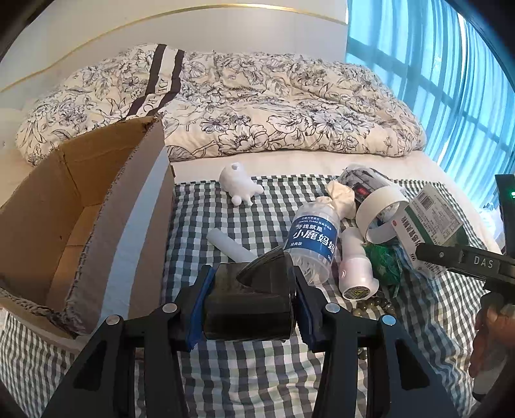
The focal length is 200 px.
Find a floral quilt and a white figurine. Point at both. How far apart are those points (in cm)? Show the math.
Floral quilt: pixel (257, 106), depth ≈ 45.3 cm
White figurine: pixel (238, 185), depth ≈ 30.8 cm
Difference across the image ≈ 24.3 cm
Depth difference = 45.3 - 30.8 = 14.5 cm
Distance = √(difference across the image² + depth difference²) = √(24.3² + 14.5²) = 28.3 cm
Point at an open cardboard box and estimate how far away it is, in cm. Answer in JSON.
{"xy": [96, 225], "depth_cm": 8.8}
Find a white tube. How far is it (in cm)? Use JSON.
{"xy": [230, 247], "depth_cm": 25.7}
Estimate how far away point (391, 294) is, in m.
0.201
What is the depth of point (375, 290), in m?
0.183
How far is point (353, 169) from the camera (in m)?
0.303
